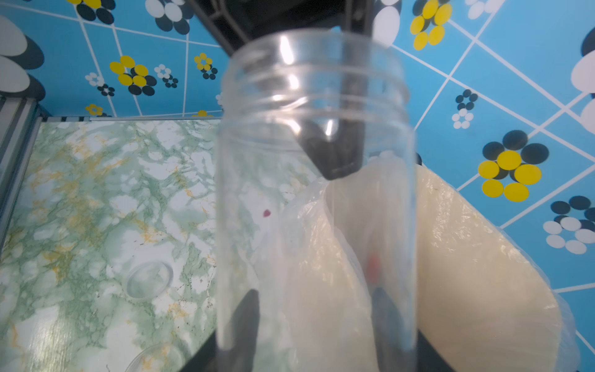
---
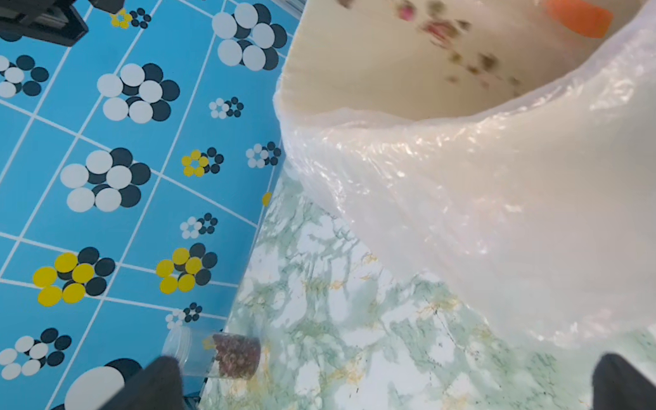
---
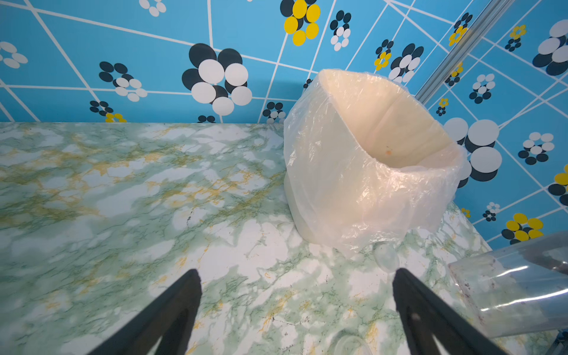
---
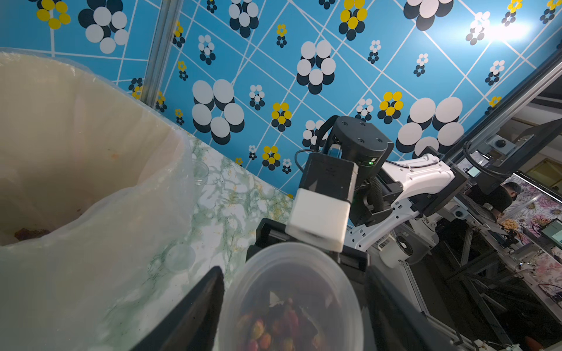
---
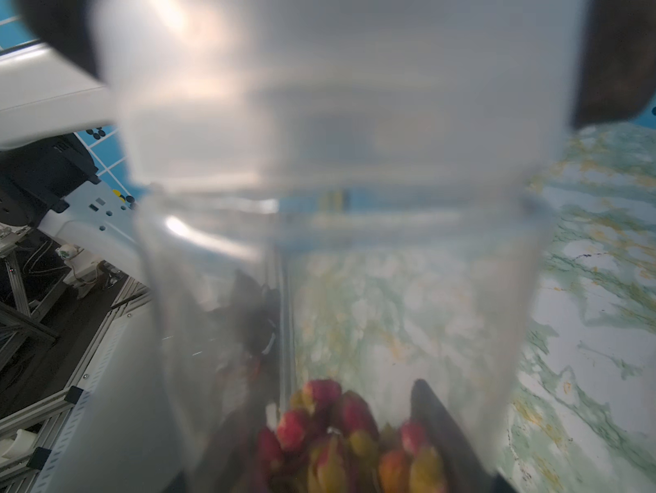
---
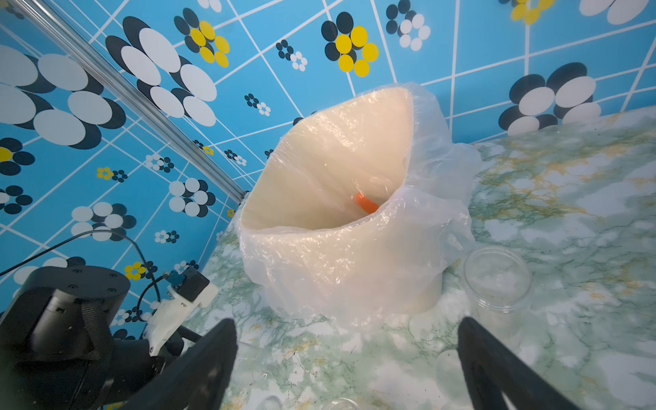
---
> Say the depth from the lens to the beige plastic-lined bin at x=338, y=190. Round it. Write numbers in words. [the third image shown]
twenty-four centimetres
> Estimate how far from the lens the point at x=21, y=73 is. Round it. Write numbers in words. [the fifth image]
nineteen centimetres
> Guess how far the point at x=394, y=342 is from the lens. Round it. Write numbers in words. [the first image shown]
eight centimetres
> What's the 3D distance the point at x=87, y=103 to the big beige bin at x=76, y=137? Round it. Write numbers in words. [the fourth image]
six centimetres
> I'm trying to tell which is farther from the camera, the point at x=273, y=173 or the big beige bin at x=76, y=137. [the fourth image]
the point at x=273, y=173
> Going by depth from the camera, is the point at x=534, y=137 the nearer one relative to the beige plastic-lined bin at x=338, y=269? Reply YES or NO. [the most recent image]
NO
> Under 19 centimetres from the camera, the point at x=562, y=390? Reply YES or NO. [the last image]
NO
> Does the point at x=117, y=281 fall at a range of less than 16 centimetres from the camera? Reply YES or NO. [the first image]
NO
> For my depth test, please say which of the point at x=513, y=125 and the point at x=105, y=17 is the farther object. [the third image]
the point at x=513, y=125
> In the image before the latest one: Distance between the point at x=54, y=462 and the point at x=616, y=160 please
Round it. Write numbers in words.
one hundred ten centimetres
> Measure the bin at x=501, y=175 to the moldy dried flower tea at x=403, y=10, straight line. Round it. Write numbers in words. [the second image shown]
eighteen centimetres
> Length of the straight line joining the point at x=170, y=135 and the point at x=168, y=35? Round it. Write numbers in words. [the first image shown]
twenty-three centimetres
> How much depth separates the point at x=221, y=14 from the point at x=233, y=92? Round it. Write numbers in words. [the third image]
thirteen centimetres
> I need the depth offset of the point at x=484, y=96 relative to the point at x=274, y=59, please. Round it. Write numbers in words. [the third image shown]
thirteen centimetres
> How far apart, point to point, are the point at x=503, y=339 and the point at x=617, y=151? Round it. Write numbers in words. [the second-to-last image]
forty centimetres
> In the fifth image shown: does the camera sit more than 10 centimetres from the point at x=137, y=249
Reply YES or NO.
YES
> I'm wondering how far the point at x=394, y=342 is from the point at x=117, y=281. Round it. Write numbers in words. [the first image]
forty-one centimetres
